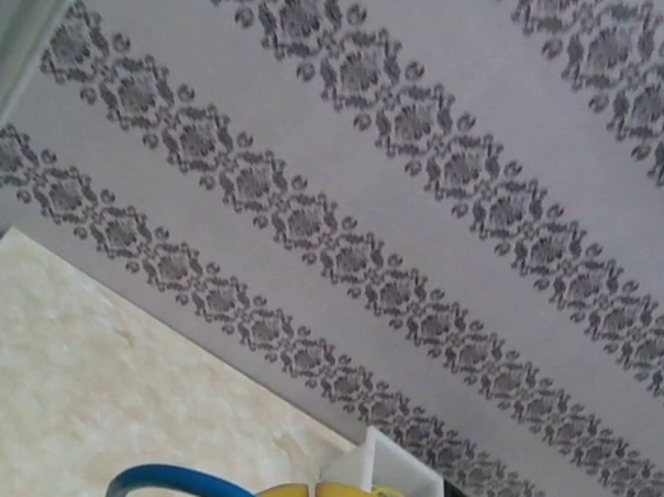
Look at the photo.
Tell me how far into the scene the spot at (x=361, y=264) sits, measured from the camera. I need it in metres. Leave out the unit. 0.577
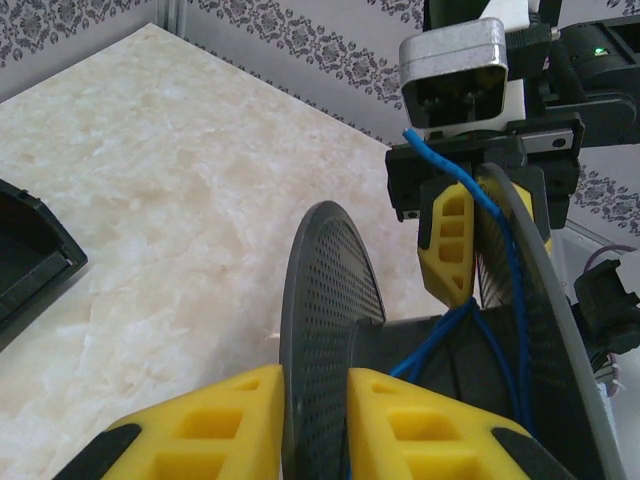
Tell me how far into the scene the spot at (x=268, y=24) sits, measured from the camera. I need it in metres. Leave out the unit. 0.680
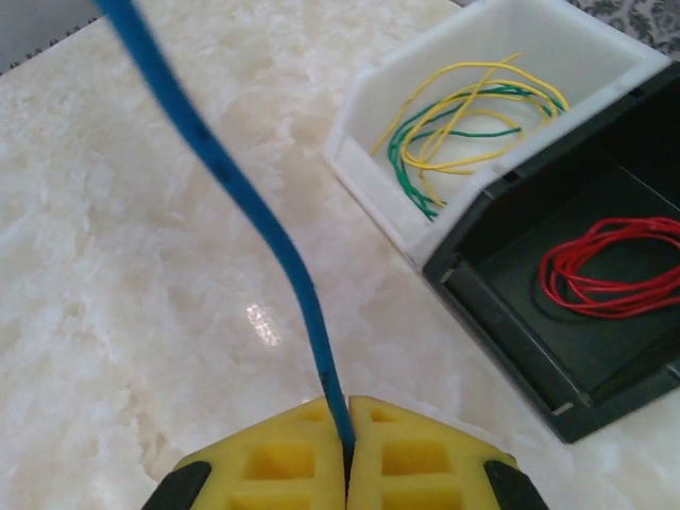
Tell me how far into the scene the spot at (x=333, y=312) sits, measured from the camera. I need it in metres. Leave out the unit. 0.288
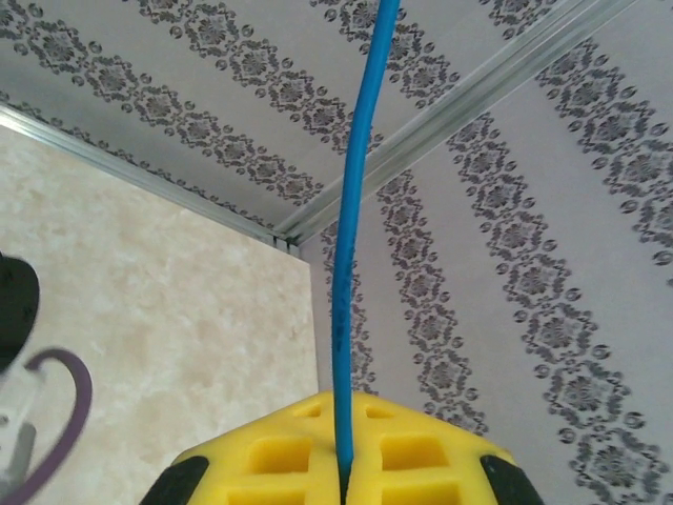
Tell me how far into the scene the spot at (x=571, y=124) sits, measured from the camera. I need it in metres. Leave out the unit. 0.466
